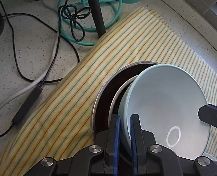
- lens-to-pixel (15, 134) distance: 182 mm.
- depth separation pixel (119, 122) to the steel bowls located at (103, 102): 39 mm.
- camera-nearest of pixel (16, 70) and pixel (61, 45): Pixel (16, 70).
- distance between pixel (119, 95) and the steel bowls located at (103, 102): 19 mm.
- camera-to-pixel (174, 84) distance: 161 mm.
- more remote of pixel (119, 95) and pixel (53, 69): Pixel (53, 69).
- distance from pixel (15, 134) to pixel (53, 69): 123 mm.
